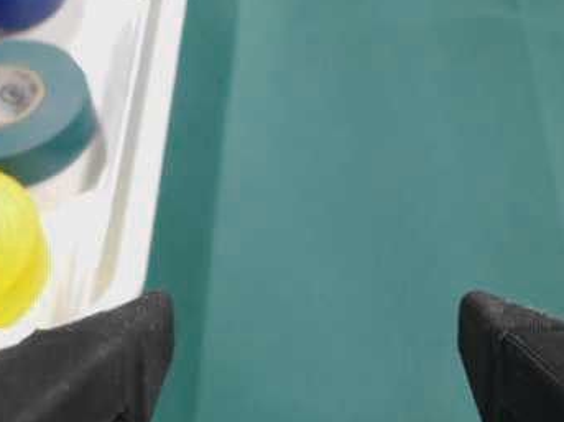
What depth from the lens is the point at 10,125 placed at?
1.356 ft

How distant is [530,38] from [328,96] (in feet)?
0.307

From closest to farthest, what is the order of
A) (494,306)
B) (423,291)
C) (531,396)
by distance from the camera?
(531,396) → (494,306) → (423,291)

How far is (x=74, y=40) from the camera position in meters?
0.477

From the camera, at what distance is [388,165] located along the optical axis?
1.352 feet

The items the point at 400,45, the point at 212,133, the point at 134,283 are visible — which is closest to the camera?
the point at 134,283

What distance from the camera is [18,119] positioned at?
415 mm

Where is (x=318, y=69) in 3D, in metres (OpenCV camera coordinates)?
(0.016, -0.061, 0.454)

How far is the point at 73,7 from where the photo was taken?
1.619 ft

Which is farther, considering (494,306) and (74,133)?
(74,133)

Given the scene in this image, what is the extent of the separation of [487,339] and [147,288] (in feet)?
0.805

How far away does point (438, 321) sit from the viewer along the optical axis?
359mm

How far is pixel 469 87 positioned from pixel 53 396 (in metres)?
0.346

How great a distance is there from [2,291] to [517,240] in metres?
0.184

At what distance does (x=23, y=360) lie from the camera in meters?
0.129

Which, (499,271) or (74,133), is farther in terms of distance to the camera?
(74,133)

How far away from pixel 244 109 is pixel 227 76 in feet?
0.076

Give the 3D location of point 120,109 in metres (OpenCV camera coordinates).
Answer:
(-0.068, -0.043, 0.444)

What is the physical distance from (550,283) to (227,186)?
128mm

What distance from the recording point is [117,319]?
6.01 inches

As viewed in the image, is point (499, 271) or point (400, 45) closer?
point (499, 271)

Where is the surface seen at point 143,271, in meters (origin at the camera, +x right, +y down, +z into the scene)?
(-0.045, 0.020, 0.342)

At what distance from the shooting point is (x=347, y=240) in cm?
38.7
